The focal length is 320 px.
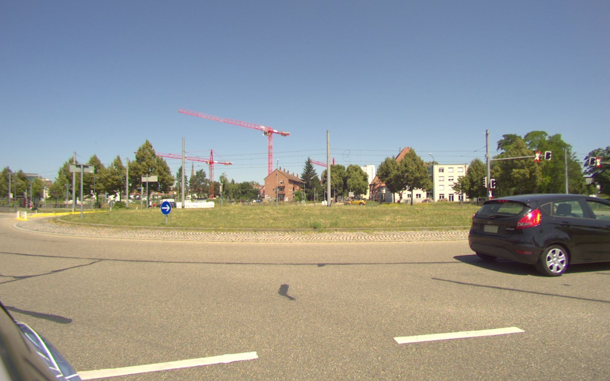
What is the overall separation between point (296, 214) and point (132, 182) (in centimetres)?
6287

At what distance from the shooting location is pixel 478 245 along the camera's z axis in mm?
6136

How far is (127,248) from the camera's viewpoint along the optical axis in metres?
8.93

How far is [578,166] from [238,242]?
78983mm

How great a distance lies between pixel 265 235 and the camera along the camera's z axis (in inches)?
433

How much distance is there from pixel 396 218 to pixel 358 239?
685cm

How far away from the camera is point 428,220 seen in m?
14.8

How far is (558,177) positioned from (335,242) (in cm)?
7295

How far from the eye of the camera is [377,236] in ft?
34.5

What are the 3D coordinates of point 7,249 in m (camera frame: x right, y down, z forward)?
(-8.45, 1.63, 8.92)

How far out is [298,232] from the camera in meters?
11.6

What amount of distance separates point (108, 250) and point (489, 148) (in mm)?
38297

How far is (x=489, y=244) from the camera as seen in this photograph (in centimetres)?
579

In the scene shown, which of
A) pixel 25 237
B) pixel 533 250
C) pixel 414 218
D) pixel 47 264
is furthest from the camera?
pixel 414 218

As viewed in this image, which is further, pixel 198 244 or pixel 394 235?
pixel 394 235

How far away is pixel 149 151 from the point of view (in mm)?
71433

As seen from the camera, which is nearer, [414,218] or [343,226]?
[343,226]

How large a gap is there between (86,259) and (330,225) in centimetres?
777

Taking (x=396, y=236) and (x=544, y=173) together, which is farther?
(x=544, y=173)

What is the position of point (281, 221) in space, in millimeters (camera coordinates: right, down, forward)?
(-1081, 1397, 14612)

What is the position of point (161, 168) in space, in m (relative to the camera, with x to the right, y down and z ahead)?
(-31.80, -4.66, 70.02)

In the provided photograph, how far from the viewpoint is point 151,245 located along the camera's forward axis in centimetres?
922

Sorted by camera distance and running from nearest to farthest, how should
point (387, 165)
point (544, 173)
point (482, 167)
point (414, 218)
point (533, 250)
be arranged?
point (533, 250), point (414, 218), point (544, 173), point (482, 167), point (387, 165)
